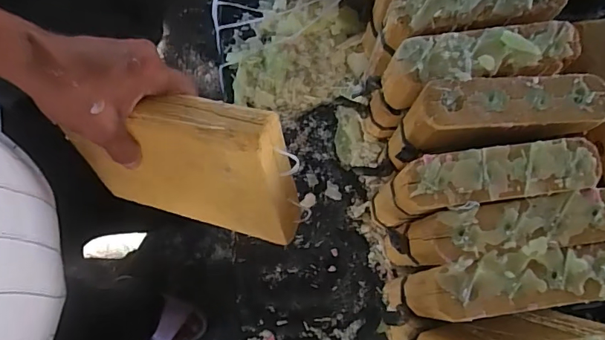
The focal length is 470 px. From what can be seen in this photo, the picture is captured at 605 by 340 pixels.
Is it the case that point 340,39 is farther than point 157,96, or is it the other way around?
point 340,39

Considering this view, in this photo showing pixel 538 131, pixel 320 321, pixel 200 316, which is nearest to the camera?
pixel 538 131

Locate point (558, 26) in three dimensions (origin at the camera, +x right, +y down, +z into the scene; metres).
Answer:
(0.231, -0.130, 0.424)

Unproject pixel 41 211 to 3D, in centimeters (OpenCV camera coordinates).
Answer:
(-19.1, 3.1, 34.3)

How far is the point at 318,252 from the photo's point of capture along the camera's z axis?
588 millimetres

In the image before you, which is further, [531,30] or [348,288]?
[348,288]

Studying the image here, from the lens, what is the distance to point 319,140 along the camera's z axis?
618mm

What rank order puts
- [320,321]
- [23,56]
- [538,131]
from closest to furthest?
1. [23,56]
2. [538,131]
3. [320,321]

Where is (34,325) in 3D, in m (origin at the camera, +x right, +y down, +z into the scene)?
(-0.183, 0.106, 0.321)

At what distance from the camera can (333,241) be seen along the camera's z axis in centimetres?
59.1

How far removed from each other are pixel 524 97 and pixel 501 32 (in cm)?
6.3

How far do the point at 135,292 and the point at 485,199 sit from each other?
84.1 centimetres

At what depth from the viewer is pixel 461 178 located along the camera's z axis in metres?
0.392

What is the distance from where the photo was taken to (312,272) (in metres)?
0.583

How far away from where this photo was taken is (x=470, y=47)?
415 millimetres

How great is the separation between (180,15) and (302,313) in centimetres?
123.2

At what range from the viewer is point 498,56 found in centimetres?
41.6

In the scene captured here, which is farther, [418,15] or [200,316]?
[200,316]

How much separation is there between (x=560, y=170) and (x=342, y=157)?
27.7 cm

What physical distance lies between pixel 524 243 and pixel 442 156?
0.096 meters

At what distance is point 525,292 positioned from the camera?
0.376 meters

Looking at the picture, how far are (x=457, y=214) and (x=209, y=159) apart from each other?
0.208 m

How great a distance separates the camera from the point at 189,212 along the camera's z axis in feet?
1.612
